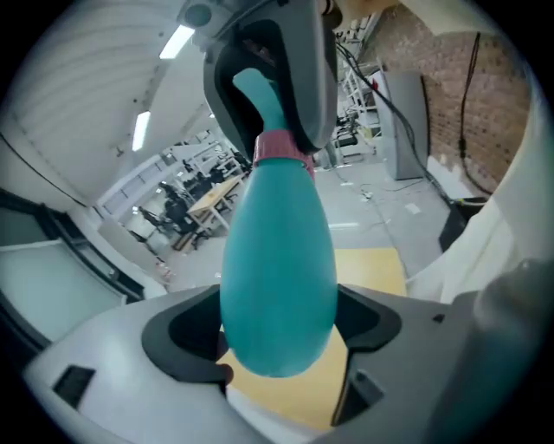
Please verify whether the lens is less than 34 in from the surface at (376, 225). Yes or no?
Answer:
no
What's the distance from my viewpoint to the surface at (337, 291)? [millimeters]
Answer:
64 mm
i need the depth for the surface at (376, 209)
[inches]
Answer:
59.6 in
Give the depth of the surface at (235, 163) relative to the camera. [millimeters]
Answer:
4722 mm
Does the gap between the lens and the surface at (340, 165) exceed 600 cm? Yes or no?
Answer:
no
